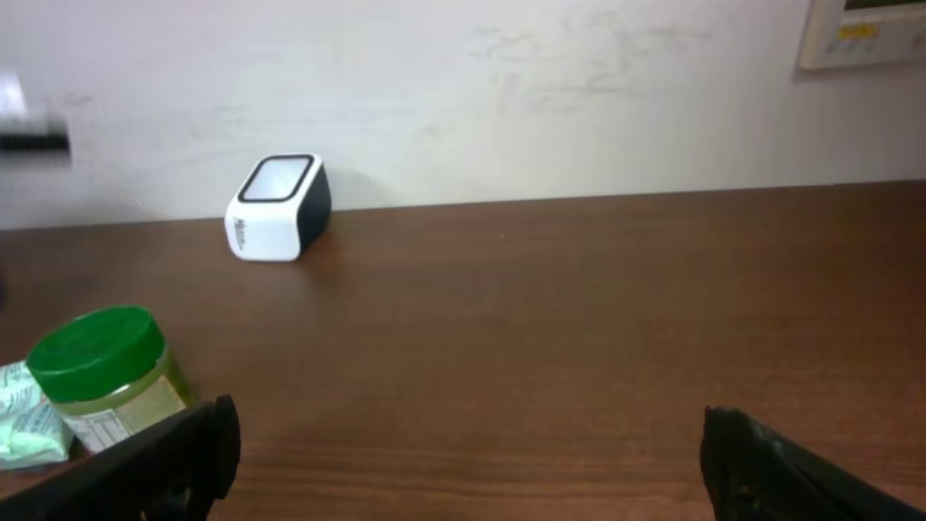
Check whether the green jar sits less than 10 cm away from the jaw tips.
no
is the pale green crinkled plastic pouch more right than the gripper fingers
no
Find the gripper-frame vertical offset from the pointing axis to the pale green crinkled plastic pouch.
14.5 cm down
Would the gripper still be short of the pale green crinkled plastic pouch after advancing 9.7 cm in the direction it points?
yes
